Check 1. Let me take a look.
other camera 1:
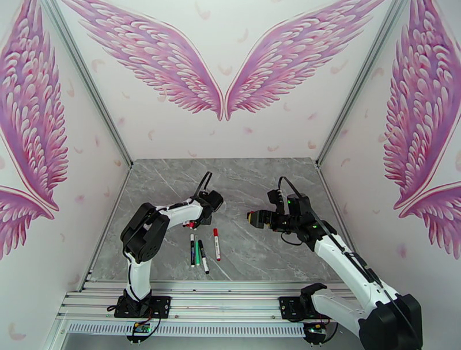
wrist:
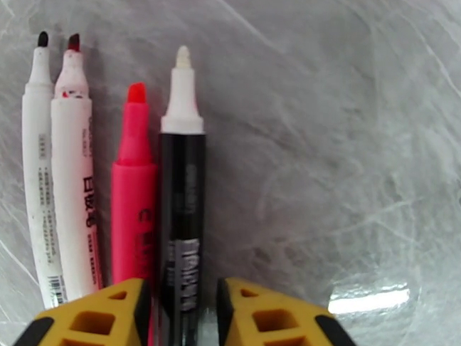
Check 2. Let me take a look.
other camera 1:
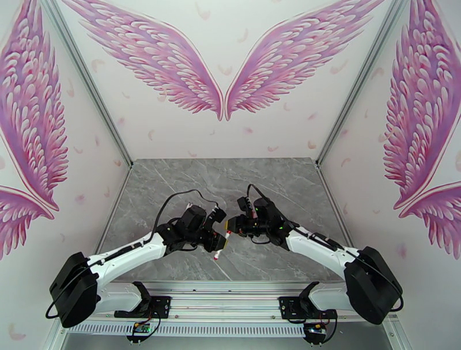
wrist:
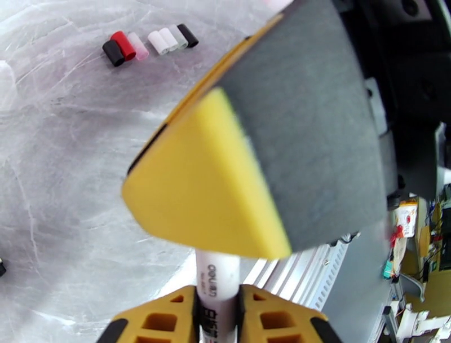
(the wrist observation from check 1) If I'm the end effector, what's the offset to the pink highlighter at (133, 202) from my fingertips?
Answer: Left by 1.9 cm / up by 2.6 cm / forward by 1.5 cm
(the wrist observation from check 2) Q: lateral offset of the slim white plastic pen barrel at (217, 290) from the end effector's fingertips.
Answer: Left by 0.4 cm
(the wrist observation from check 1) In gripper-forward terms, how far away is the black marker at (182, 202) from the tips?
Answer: 1.1 cm
